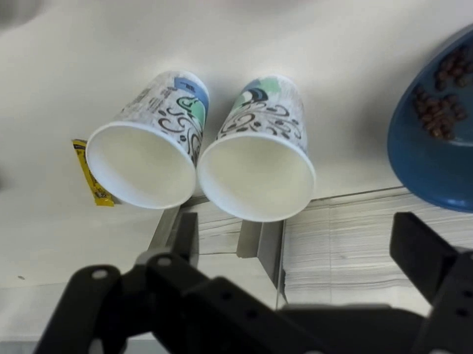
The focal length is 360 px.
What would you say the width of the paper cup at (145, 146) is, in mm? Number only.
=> 78
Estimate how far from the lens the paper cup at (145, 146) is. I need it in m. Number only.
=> 0.330
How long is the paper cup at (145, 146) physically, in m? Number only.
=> 0.114
